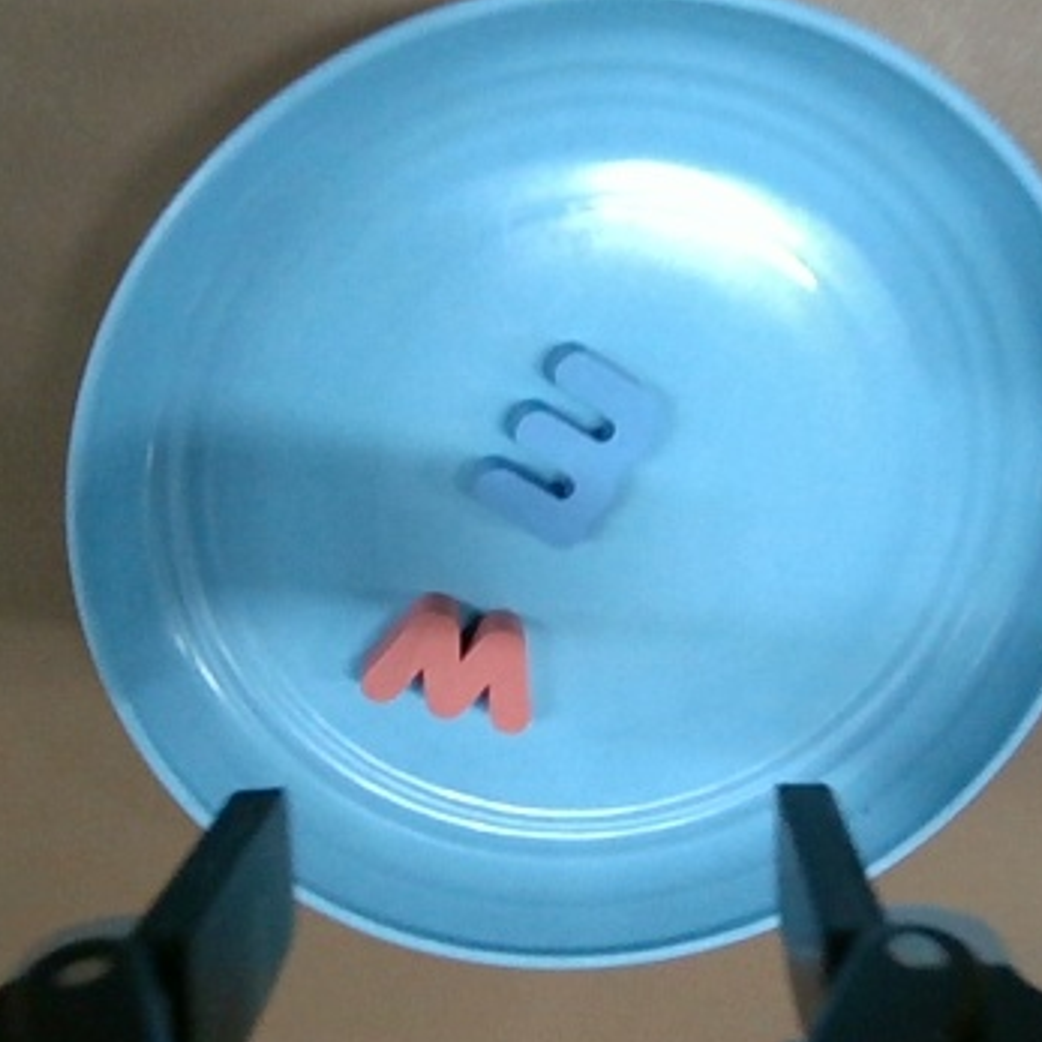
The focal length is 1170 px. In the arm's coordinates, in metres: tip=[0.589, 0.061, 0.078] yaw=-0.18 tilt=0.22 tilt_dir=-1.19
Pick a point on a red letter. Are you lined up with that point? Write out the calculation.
Red letter: pixel (427, 653)
Spot straight below the gripper: (507, 583)
Error right in the image ~ -0.016 m
Error up in the image ~ -0.011 m
Image right, in the arm's axes = (cos(yaw), sin(yaw)) = (cos(-0.18), sin(-0.18)) = (0.984, -0.179)
Image up, in the arm's axes = (-sin(yaw), cos(yaw)) = (0.179, 0.984)
Move = error right * image right + error up * image up = -0.016 * (0.984, -0.179) + (-0.011) * (0.179, 0.984) = (-0.018, -0.008) m
New position = tip + move = (0.589, 0.061) + (-0.018, -0.008) = (0.571, 0.053) m
Length of the move = sqrt((-0.018)**2 + (-0.008)**2) = 0.01970 m
Lined up (within 0.02 m)? 0.01970 < 0.02, so yes
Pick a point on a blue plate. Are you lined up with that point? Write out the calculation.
Blue plate: pixel (626, 322)
Spot straight below the gripper: (507, 583)
Error right in the image ~ 0.025 m
Error up in the image ~ 0.053 m
Image right, in the arm's axes = (cos(yaw), sin(yaw)) = (cos(-0.18), sin(-0.18)) = (0.984, -0.179)
Image up, in the arm's axes = (-sin(yaw), cos(yaw)) = (0.179, 0.984)
Move = error right * image right + error up * image up = 0.025 * (0.984, -0.179) + 0.053 * (0.179, 0.984) = (0.034, 0.048) m
New position = tip + move = (0.589, 0.061) + (0.034, 0.048) = (0.623, 0.109) m
Length of the move = sqrt(0.034**2 + 0.048**2) = 0.059 m
Lined up (within 0.02 m)? 0.059 >= 0.02, so no
